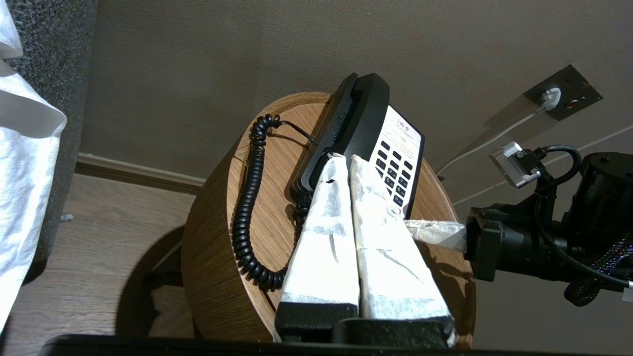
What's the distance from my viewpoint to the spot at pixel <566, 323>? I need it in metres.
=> 0.836
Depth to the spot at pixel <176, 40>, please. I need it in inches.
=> 19.6
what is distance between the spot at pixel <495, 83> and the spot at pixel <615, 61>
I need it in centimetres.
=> 21.9
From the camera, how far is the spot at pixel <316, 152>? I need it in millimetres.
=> 362
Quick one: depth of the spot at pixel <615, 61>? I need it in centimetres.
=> 61.3
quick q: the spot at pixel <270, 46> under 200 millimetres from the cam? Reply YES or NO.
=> NO
